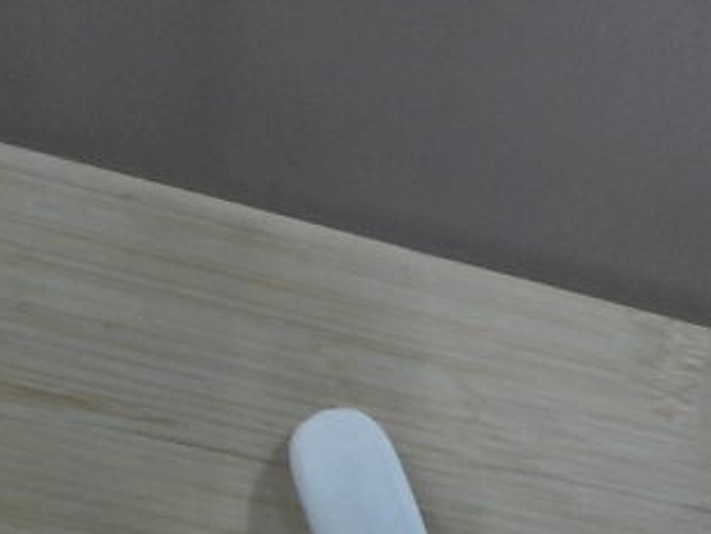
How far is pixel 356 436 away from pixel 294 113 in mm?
63

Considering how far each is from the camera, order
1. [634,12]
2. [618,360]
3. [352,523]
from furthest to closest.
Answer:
[634,12] > [618,360] > [352,523]

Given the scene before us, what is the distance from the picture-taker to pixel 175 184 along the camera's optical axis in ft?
0.64

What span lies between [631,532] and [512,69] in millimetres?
91

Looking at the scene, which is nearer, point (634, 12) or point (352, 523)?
point (352, 523)

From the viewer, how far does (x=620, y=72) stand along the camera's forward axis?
21.2cm

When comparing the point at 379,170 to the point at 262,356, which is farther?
the point at 379,170

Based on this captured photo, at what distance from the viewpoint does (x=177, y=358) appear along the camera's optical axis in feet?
0.59

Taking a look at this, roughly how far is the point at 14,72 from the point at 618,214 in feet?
0.38

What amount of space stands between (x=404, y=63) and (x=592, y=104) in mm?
39

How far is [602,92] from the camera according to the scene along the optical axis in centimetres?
21.1

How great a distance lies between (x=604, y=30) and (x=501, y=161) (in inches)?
1.40

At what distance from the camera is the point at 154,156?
195 millimetres

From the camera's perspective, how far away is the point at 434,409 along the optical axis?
0.18 metres

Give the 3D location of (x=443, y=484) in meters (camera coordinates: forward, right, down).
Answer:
(0.184, 0.015, 0.038)

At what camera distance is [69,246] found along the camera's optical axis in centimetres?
17.7

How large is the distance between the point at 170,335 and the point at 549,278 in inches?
2.89

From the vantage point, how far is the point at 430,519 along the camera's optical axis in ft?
0.60

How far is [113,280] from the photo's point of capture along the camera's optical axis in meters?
0.18

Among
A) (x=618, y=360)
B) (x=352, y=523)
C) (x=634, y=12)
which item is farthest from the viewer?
(x=634, y=12)

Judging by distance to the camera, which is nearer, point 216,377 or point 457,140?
point 216,377

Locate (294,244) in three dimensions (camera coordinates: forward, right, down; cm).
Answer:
(18.4, -1.0, -0.4)

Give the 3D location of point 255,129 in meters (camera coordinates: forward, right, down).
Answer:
(0.198, -0.018, -0.025)
